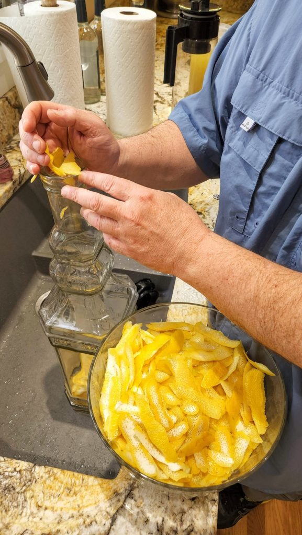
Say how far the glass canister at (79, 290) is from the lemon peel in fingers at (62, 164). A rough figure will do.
About 16 cm.
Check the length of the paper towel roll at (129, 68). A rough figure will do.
around 26 cm
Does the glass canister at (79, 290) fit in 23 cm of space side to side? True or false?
true
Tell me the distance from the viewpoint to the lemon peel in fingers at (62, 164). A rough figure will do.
64 cm from the camera.
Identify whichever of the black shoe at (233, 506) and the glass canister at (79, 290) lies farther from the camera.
My answer is the black shoe.
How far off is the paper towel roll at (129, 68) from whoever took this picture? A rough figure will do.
105 cm or so.
